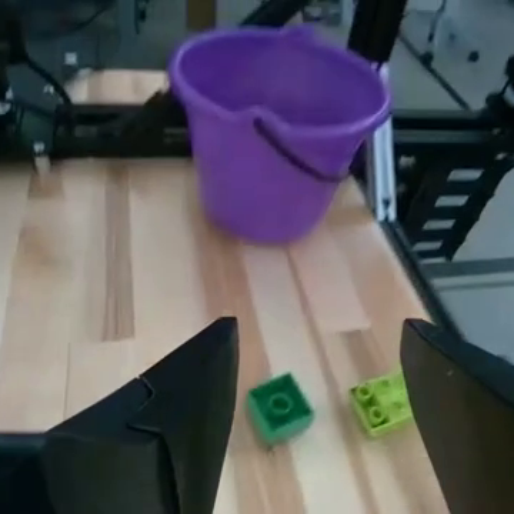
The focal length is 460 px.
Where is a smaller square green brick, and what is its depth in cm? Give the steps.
Pixel: (281, 413)
Edge pixels: (266, 383), (292, 435)
Size in pixels = sqrt((292 - 266)^2 + (435 - 383)^2) = 58 px
Physical size ≈ 3.5 cm
Depth = focal length * physical size / size in pixels = 460 * 3.5 / 58 = 27.8 cm
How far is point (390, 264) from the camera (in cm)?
42.0
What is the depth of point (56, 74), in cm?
52.7
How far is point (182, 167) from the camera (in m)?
0.47
